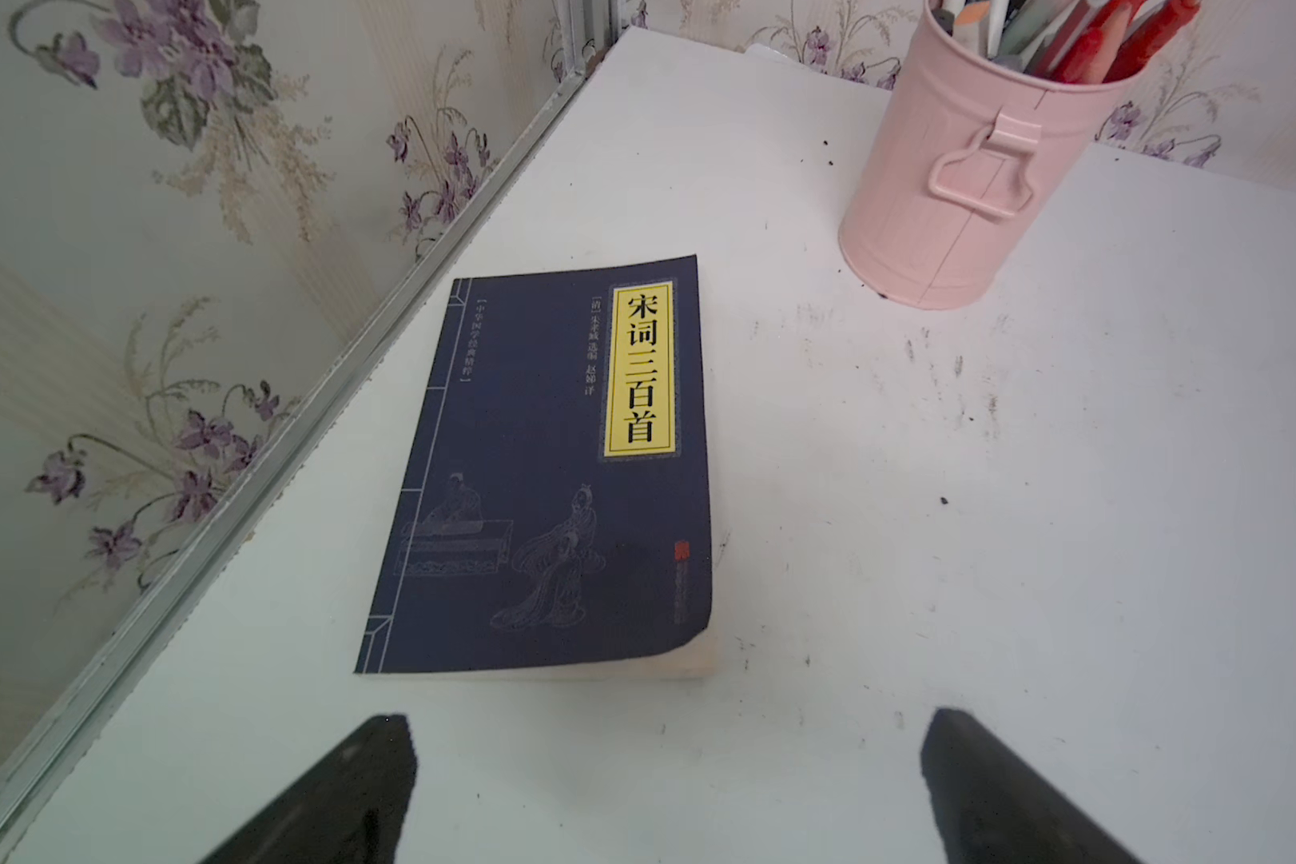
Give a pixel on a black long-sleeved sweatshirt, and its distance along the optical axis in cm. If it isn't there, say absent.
absent
Can you tell whether the book is broader than 20 centimeters? If it isn't there, say absent.
no
Where in the image can you see a pen cup? If it isn't there, say absent.
959,169
